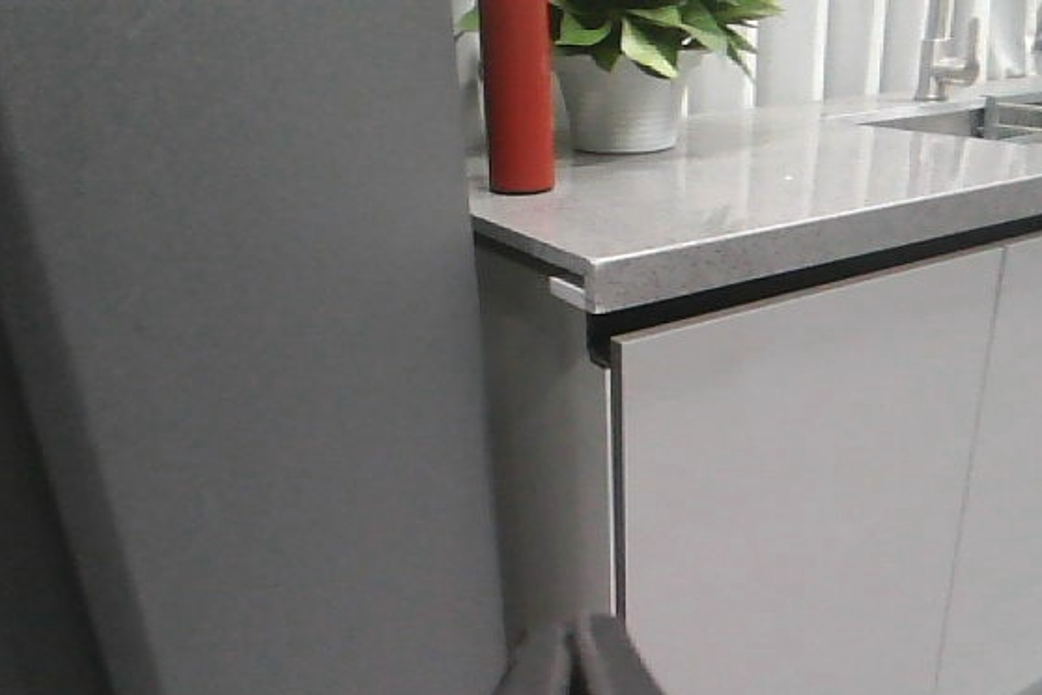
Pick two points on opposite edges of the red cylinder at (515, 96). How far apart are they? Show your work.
Real size ~ 6.7 cm
Endpoints: (484, 98), (551, 95)
Size in the image = sqrt((551 - 484)**2 + (98 - 95)**2) = 67 px
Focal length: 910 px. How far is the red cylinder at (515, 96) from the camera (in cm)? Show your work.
Distance from the camera = focal length * real size / size in the image = 910 * 6.7 / 67 = 91.0 cm
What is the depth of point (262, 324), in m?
0.534
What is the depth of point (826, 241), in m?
0.793
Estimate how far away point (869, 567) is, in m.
1.031
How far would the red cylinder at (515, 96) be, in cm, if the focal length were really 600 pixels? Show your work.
Distance from the camera = focal length * real size / size in the image = 600 * 6.7 / 67 = 60.0 cm
